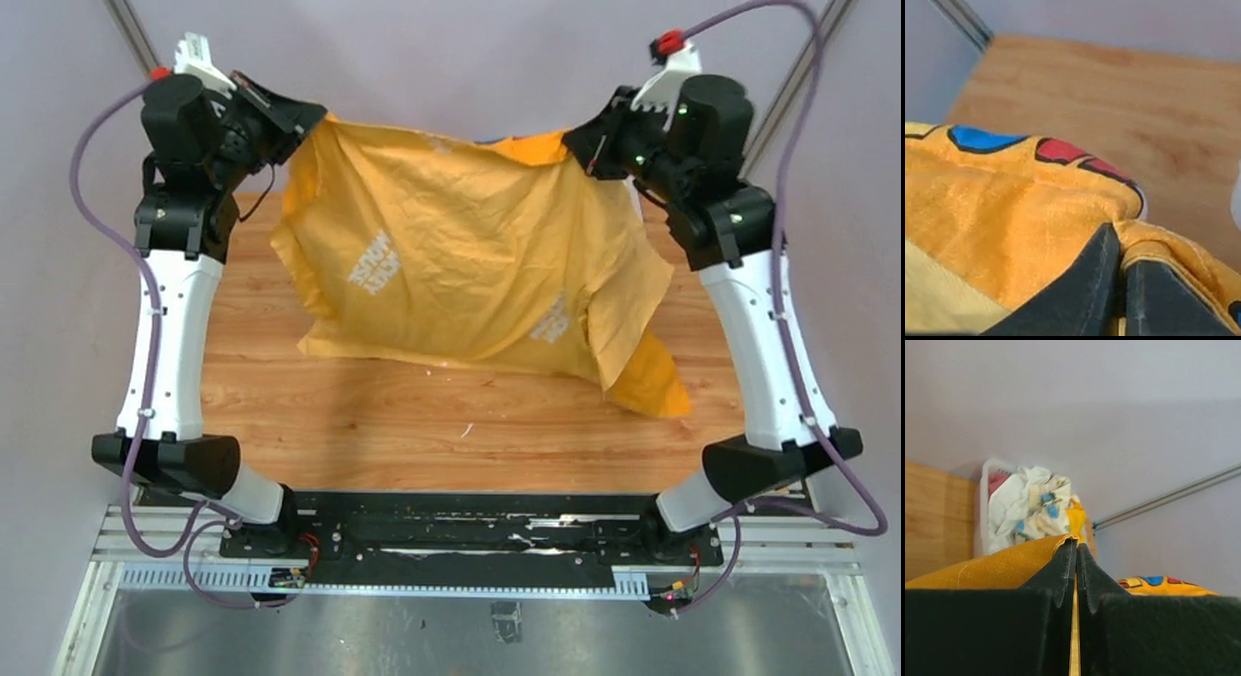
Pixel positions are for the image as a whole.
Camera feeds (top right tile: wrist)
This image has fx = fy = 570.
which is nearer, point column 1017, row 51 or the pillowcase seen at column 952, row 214 The pillowcase seen at column 952, row 214.
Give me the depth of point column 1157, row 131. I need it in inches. 28.8 inches.
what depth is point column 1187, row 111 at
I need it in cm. 72.4 centimeters.
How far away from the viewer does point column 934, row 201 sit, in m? 0.214 meters.
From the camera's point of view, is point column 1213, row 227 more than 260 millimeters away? Yep.
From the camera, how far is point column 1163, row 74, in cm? 77.2 centimeters.
